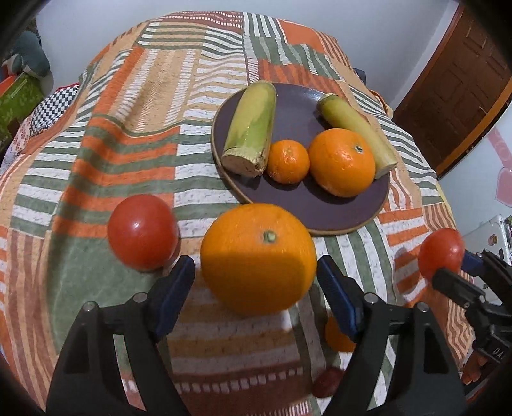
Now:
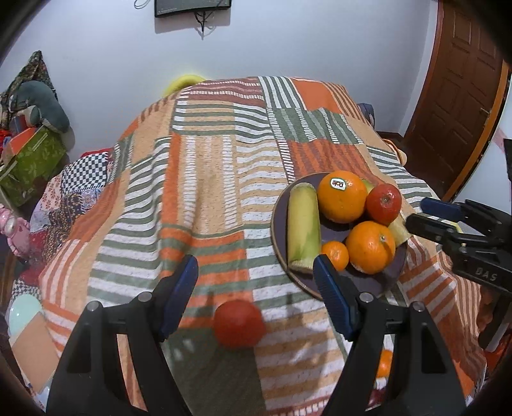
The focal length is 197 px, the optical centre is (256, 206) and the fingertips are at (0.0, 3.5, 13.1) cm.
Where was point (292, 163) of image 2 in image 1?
[258, 75]
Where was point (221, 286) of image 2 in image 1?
[139, 186]
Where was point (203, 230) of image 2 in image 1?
[139, 128]
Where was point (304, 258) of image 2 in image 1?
[241, 145]
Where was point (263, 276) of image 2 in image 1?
[191, 175]
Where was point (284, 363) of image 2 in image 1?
[199, 303]
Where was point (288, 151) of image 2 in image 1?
[257, 65]
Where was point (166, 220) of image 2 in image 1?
[97, 110]
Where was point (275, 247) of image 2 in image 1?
[212, 144]
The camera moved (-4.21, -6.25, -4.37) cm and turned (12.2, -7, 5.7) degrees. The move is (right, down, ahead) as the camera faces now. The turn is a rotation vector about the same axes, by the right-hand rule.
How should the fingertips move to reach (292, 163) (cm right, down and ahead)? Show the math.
In image 1: (258, 75)
Lens distortion: too large to triangulate
Depth ≈ 32.4 cm
Right of the camera ≈ 6.2 cm
Down from the camera ≈ -7.4 cm
Offset = (right, down, depth) - fingertips = (6.2, -7.4, 32.4) - (0.0, 3.5, 13.1) = (6.2, -10.9, 19.3) cm
Between the fingers? no
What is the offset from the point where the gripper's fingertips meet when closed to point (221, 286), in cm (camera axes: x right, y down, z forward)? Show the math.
In image 1: (139, 186)
Lens distortion: too large to triangulate
Depth ≈ 19.7 cm
Right of the camera ≈ -3.7 cm
Down from the camera ≈ 8.6 cm
Offset = (right, down, depth) - fingertips = (-3.7, 8.6, 19.7) - (0.0, 3.5, 13.1) = (-3.7, 5.1, 6.6) cm
Between the fingers? no
